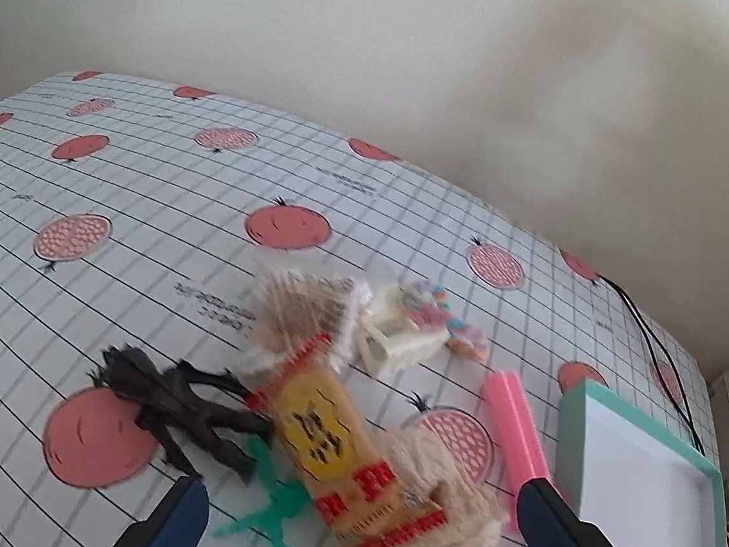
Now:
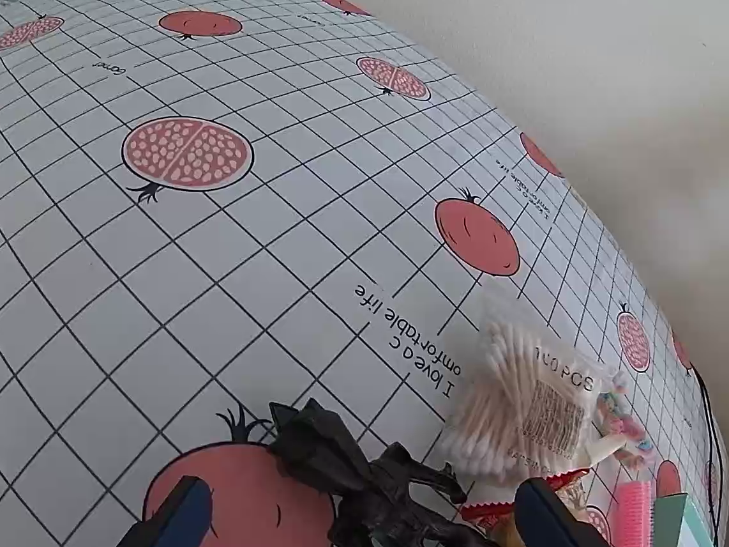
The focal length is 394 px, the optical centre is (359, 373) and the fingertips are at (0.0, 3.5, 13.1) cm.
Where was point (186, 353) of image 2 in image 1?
[70, 345]
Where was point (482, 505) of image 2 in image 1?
[256, 393]
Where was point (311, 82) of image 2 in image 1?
[156, 165]
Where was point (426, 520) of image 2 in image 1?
[205, 406]
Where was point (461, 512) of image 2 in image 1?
[247, 404]
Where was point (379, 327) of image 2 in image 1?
[191, 304]
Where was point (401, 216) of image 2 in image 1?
[215, 233]
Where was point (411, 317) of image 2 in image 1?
[217, 293]
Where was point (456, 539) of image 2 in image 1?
[235, 420]
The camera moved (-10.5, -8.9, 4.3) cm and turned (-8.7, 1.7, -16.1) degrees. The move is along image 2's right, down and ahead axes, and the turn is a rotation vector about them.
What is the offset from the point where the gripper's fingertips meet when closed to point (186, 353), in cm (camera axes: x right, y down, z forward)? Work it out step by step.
Match in image 1: (70, 345)
Lens distortion: too large to triangulate
Depth by eye ≈ 14.0 cm
Right of the camera ≈ -6.6 cm
Down from the camera ≈ -0.8 cm
Offset = (right, down, depth) - fingertips = (-6.6, -0.8, 14.0) - (0.0, 3.5, 13.1) = (-6.6, -4.3, 0.9) cm
Is that point where the fingertips would close? no
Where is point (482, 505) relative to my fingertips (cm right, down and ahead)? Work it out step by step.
Match in image 1: (256, 393)
Lens distortion: small
Corrected for the turn = (256, 393) rotated by (8.7, -1.7, 16.1) degrees = (249, 302)
Shift in x = 249 - 482 = -233 px
Pixels from centre = 249 - 359 = -110 px
Depth = (focal length · move right - pixels from centre · move ahead) / shift = (394 · (-10.5) - (-110) · 4.3) / (-233) = (-4137 - (-473)) / (-233) = -3664 / (-233) = 15.7 cm
Right of the camera ≈ 5.3 cm
Down from the camera ≈ 5.7 cm
Offset = (right, down, depth) - fingertips = (5.3, 5.7, 15.7) - (0.0, 3.5, 13.1) = (5.3, 2.2, 2.6) cm
Is that point where the fingertips would close? no
